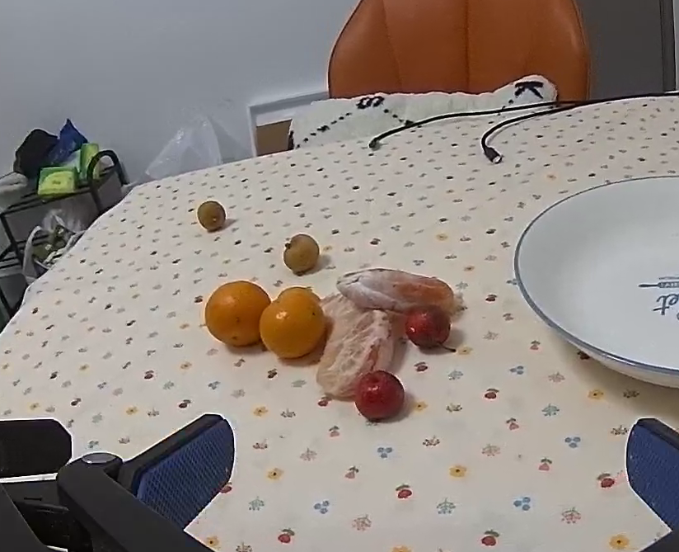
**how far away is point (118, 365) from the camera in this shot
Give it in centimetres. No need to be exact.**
Maybe 41 cm.

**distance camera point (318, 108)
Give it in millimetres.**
1094 mm.

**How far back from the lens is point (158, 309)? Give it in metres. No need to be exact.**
Somewhere near 0.47 m.

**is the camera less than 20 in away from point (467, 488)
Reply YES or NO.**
YES

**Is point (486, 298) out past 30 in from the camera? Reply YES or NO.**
NO

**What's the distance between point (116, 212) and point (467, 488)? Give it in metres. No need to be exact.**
They're about 0.57 m apart.

